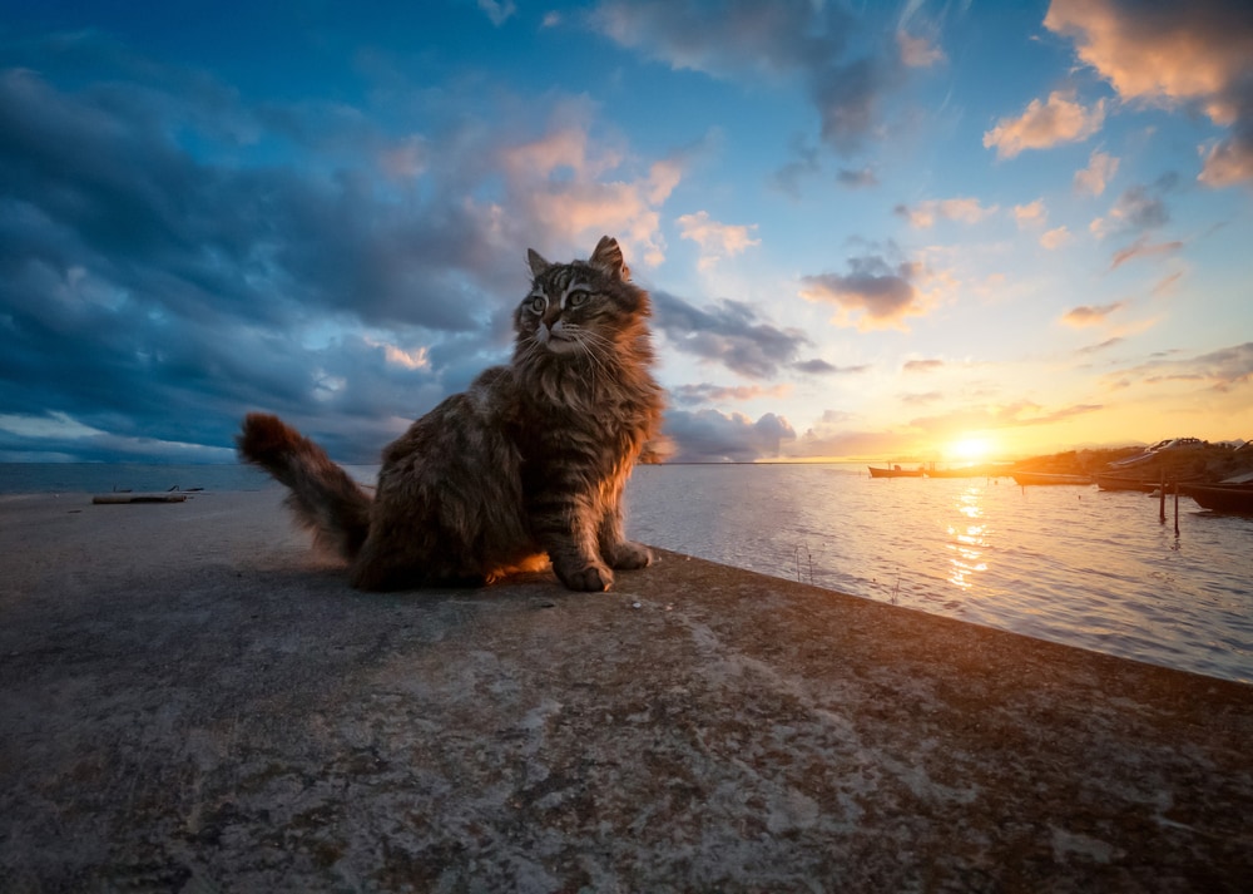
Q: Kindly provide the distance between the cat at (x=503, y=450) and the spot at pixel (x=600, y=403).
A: About 111 mm, straight-line.
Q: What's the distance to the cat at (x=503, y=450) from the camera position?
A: About 661 mm.
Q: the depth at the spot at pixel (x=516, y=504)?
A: Maybe 656 mm.
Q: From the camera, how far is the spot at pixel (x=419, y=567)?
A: Around 653 mm.
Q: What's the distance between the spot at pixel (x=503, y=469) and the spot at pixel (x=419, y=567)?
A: 126 mm or so.
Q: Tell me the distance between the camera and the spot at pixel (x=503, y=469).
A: The camera is 656 mm from the spot at pixel (x=503, y=469).
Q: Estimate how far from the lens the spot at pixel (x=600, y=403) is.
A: I'd say 689 mm.
